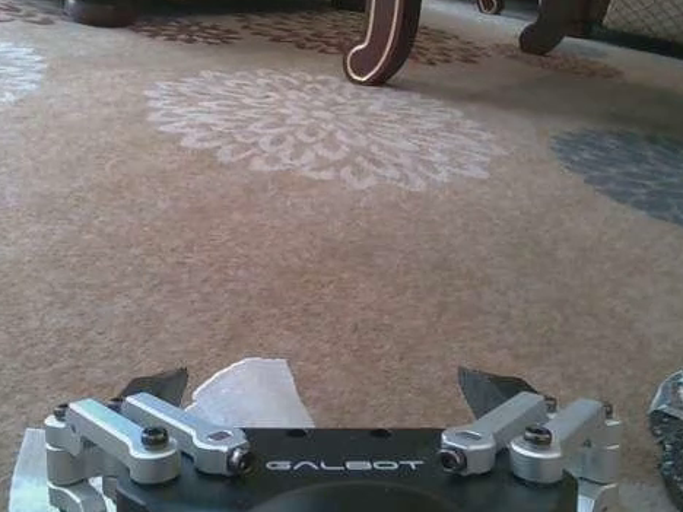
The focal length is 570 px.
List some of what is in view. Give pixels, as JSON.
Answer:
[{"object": "crumpled white tissue", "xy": [250, 391]}]

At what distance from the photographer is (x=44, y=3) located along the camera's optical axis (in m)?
1.112

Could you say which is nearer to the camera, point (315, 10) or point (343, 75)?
point (343, 75)

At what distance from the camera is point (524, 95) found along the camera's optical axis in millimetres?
999

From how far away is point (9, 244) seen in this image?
378mm

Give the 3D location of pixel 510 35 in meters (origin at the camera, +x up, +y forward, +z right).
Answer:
(0.607, 1.595, 0.460)

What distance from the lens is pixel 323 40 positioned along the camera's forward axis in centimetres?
118.0

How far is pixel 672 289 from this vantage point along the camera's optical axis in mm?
474

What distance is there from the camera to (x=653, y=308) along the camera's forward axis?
1.458 feet

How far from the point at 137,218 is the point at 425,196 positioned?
0.271m

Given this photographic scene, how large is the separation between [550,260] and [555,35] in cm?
109.9

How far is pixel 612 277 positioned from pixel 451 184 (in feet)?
0.603

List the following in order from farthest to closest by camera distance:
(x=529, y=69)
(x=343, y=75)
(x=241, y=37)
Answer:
(x=529, y=69)
(x=241, y=37)
(x=343, y=75)

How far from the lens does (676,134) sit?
0.911m

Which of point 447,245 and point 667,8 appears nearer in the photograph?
point 447,245

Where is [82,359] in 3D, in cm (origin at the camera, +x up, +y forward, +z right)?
(-5.6, 29.8, -14.0)

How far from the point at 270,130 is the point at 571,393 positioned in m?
0.443

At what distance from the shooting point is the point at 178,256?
1.314 feet
